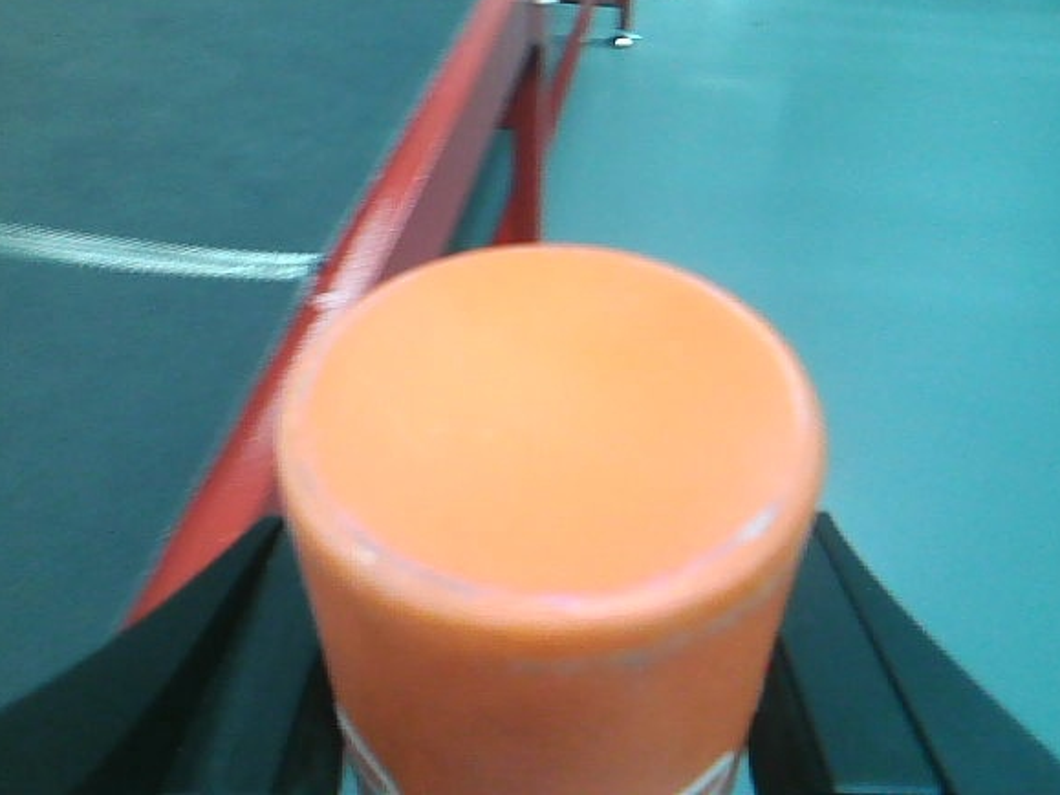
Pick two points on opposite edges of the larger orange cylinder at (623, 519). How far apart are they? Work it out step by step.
Physical span ≈ 4.4 cm
Edge pixels: (286, 519), (811, 519)
Span in pixels = 811 - 286 = 525 px
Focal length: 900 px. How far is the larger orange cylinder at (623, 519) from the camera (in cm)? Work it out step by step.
Distance from the camera = focal length × physical span / span in pixels = 900 × 4.4 / 525 = 7.5 cm
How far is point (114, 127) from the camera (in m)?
0.747
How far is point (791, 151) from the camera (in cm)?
214.6
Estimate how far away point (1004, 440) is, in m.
1.521
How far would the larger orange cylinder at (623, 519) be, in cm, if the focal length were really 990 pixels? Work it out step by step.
Distance from the camera = focal length × physical span / span in pixels = 990 × 4.4 / 525 = 8.3 cm
